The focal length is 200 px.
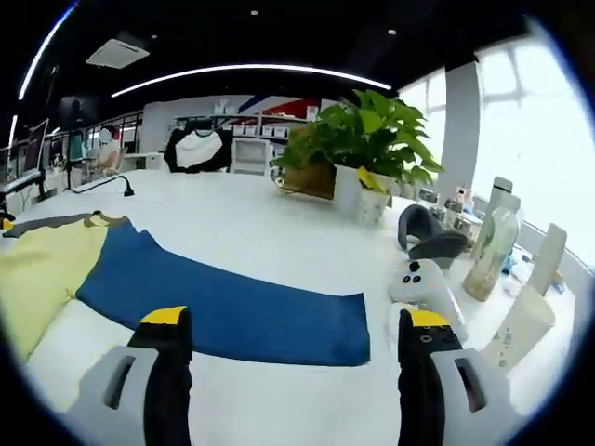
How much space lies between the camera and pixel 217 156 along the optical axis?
3.324ft

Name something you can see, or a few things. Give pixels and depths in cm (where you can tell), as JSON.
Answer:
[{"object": "leafy potted plant", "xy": [363, 138], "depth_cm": 41.5}, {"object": "white controller", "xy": [423, 283], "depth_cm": 17.4}, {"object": "garment", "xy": [42, 269]}, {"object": "table", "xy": [279, 232], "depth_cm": 35.2}, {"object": "grey headset", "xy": [428, 242], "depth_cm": 24.6}, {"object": "blue fabric strip", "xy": [223, 301], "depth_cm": 17.1}]

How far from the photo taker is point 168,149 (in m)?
0.99

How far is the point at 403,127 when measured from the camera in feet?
1.17

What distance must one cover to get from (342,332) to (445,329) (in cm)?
10.5

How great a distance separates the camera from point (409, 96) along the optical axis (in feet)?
8.61

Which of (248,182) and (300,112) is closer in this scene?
(248,182)

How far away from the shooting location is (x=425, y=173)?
0.45 metres

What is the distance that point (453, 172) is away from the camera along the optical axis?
1.68 metres

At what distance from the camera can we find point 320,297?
0.652 ft

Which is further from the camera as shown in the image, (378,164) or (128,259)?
(378,164)

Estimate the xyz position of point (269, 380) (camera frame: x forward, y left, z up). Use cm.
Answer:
(10.3, 1.9, -11.1)

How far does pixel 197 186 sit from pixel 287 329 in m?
0.62

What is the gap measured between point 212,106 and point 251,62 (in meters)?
2.37

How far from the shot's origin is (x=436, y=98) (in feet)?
6.12

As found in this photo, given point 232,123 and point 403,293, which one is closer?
point 403,293

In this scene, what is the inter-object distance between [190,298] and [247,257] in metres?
0.11

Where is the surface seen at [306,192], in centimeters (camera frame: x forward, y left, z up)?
(70.9, -3.9, 10.7)
